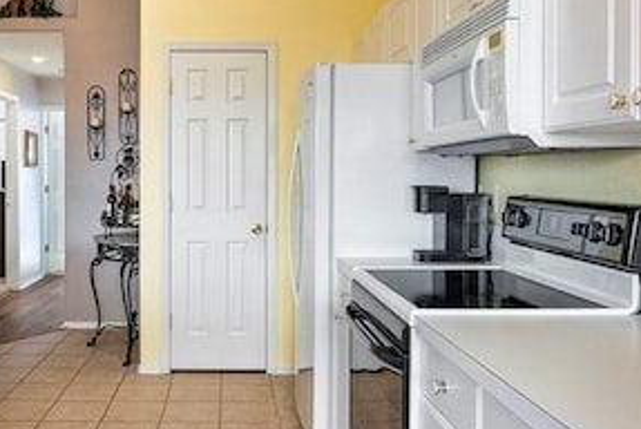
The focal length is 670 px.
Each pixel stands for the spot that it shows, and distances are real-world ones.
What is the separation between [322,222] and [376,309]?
32.8 inches

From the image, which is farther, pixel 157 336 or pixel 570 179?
pixel 157 336

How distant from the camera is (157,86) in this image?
4.04m

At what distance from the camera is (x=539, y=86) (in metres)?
1.81

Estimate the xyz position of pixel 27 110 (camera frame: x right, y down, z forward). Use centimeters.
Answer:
(-351, -124, 757)

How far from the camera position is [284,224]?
4.20 meters

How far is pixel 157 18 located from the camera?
402 cm

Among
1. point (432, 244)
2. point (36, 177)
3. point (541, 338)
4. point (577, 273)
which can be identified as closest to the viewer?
point (541, 338)

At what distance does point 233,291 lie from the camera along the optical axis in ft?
13.9

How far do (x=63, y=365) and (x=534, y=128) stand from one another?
11.6ft

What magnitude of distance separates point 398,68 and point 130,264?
112 inches

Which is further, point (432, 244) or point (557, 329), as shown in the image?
point (432, 244)

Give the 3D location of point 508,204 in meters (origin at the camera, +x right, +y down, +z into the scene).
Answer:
(0.66, -0.04, 2.57)

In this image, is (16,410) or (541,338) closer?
(541,338)

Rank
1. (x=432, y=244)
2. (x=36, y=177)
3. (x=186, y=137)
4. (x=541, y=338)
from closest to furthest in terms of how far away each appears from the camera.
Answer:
(x=541, y=338), (x=432, y=244), (x=186, y=137), (x=36, y=177)

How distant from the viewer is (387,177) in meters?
2.98

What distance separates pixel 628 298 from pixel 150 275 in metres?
2.95

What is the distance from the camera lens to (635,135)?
179 cm

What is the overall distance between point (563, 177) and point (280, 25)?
92.4 inches

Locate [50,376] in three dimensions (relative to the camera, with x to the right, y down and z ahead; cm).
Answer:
(-169, 101, 403)

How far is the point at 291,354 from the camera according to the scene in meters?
4.28

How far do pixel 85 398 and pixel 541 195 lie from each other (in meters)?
2.63

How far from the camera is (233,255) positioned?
4.22 metres
